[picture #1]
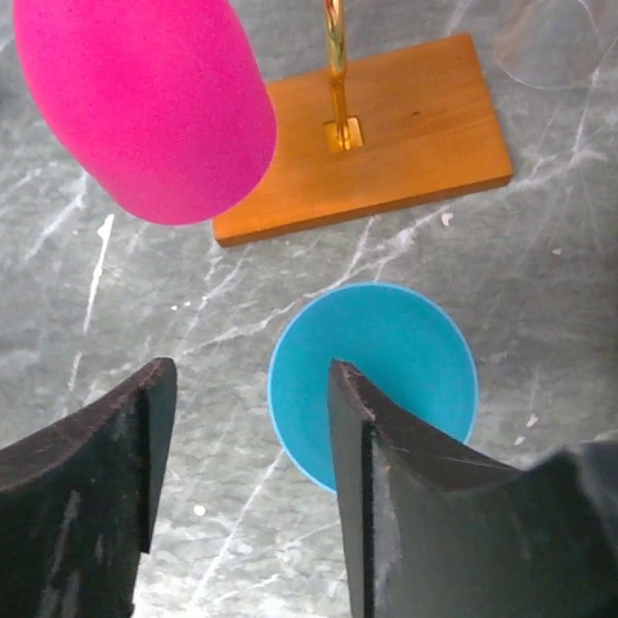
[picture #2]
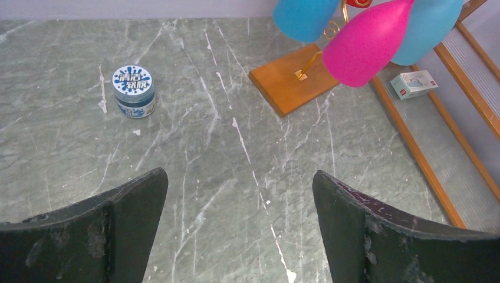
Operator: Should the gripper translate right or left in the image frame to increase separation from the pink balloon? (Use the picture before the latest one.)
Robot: right
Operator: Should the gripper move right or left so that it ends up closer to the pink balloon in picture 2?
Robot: right
